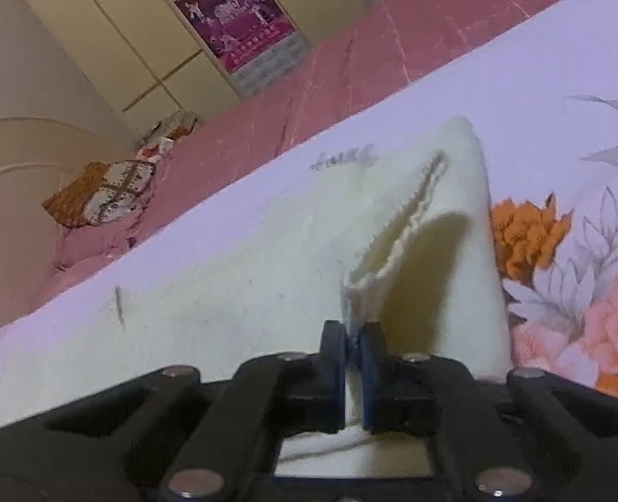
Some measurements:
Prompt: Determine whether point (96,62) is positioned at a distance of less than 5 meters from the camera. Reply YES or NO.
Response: YES.

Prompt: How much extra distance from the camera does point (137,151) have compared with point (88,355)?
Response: 2.15 meters.

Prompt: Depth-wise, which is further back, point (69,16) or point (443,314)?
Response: Point (69,16).

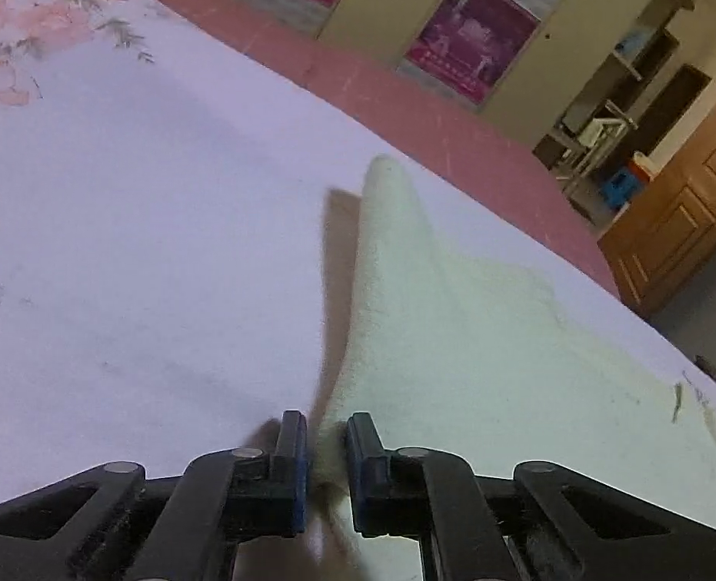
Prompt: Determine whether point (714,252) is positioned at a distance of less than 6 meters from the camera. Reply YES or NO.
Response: YES.

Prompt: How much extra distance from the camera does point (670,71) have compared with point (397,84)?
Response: 3.74 meters.

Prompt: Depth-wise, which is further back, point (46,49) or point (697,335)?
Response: Point (697,335).

